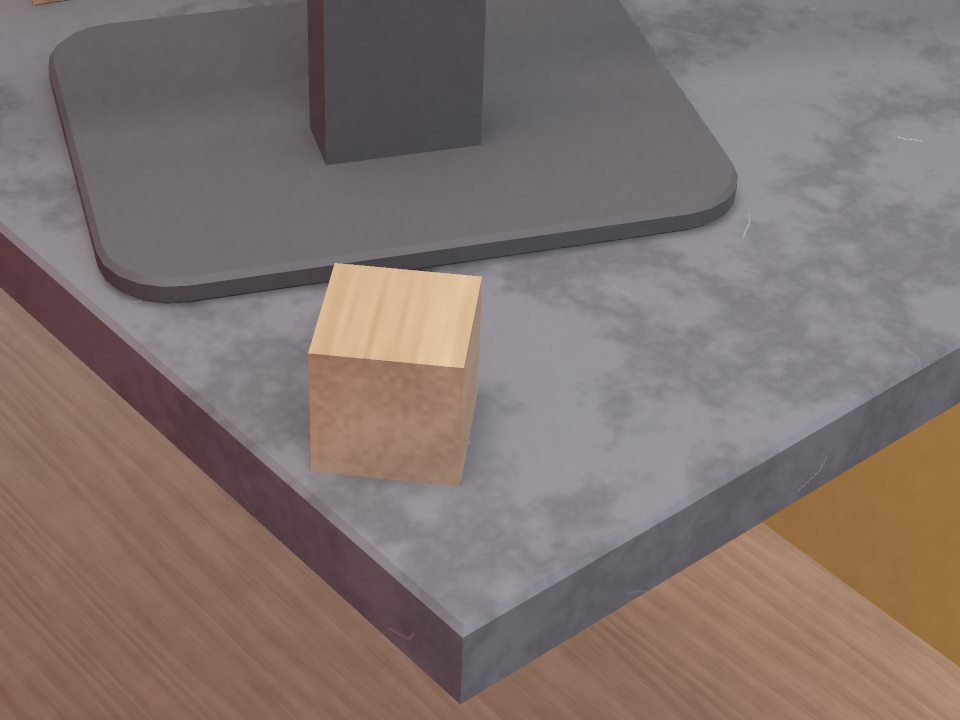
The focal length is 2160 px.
Q1. Does the gap between the lens and the block at (394,374) exceed 300 millimetres? Reply YES or NO.
A1. YES

Q2. Estimate the camera's range to the spot at pixel (471,417). Report lengths in millimeters. Leave out the unit.
A2. 641

Q3. What distance separates the block at (394,374) from the spot at pixel (262,379)? Report lengths in millimeters. Leave out the unit.
A3. 72

Q4. how far apart the spot at pixel (145,142) and the spot at pixel (569,662)
Report lengths in millimeters. Leave out the unit.
A4. 1021

Q5. is the spot at pixel (262,379) more distant from the lens than the spot at pixel (12,466)
Reply YES or NO.
A5. NO

Q6. Which would the camera see as farther away: the spot at pixel (70,119) or the spot at pixel (428,390)?
A6. spot at pixel (70,119)

Q7. So how far away from us is the spot at pixel (569,662) in this picture? Report lengths in millimeters. Leave out the unit.
A7. 1697

